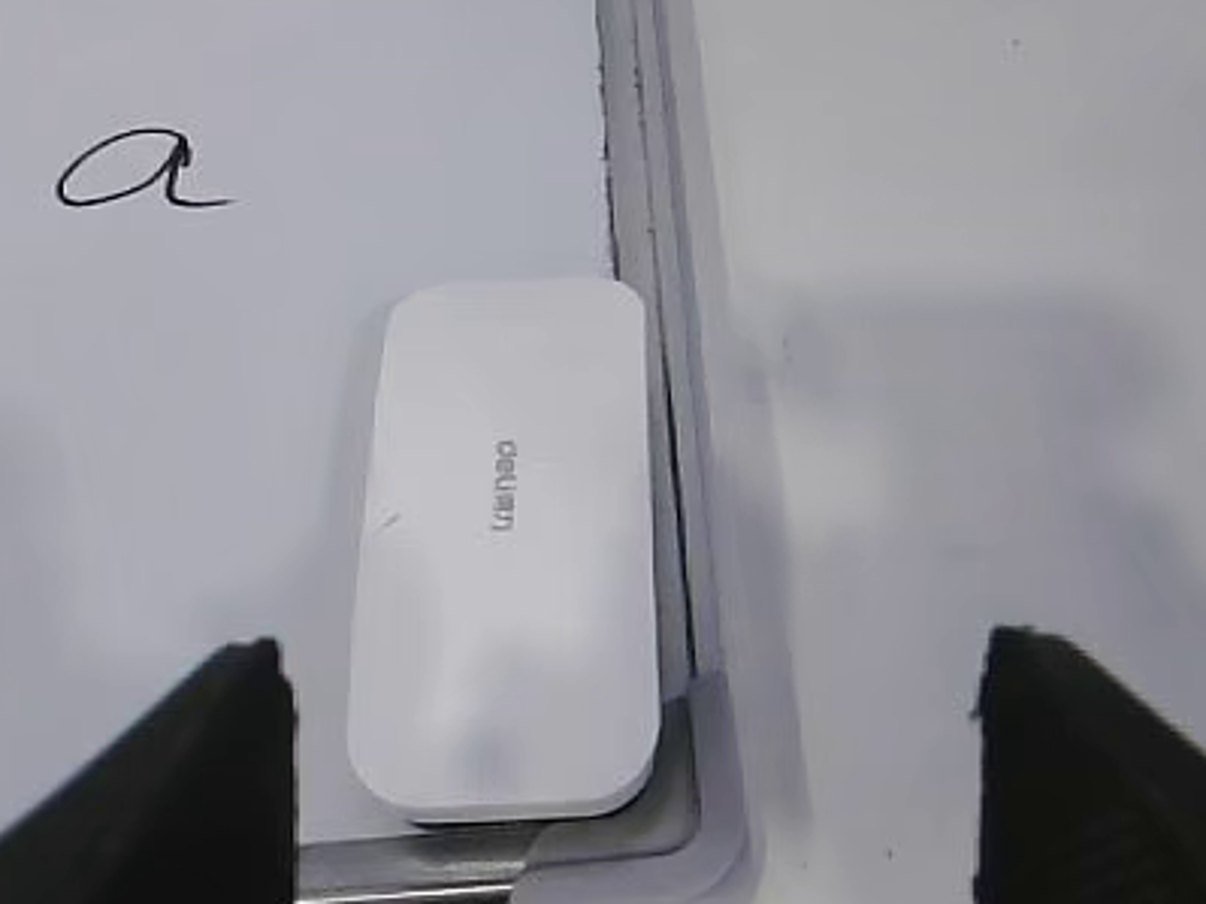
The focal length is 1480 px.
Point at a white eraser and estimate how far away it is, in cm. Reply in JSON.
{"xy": [509, 542], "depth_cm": 31.5}
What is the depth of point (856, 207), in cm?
40.5
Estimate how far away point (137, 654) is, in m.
0.33
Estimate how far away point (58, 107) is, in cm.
43.5
